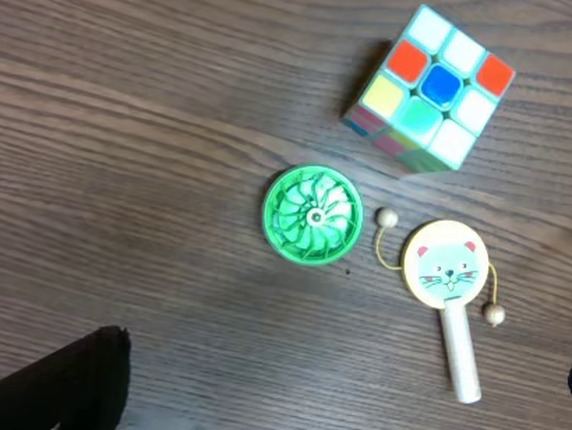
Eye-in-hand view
(1) what's the in-plane offset to the cube from the tool tip's line
Solution: 0.032 metres to the right and 0.015 metres up to line up with the cube.
(2) If we only count the gripper's forward direction, how far is the cube from the fingertips?
Solution: 0.130 metres along the approach axis.
